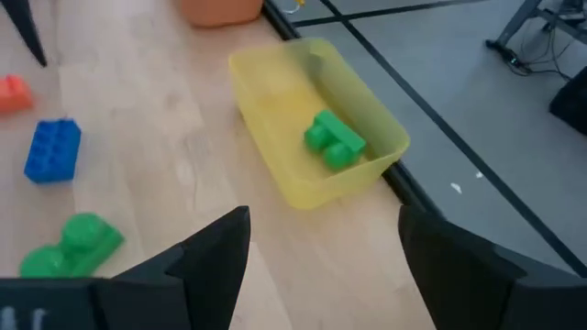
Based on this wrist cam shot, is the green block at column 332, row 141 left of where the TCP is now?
Nope
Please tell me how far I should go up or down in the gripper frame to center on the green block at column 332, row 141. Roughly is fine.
The up/down move of the end effector in its own frame that lines it up with the green block at column 332, row 141 is 3 cm down.
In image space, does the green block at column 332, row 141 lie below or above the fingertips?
The green block at column 332, row 141 appears above the fingertips in the picture.
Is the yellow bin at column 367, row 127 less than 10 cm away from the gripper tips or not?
Nope
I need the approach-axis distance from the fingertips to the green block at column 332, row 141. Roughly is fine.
Moving straight along its axis, the tool tip reaches the level of the green block at column 332, row 141 after 22 cm.
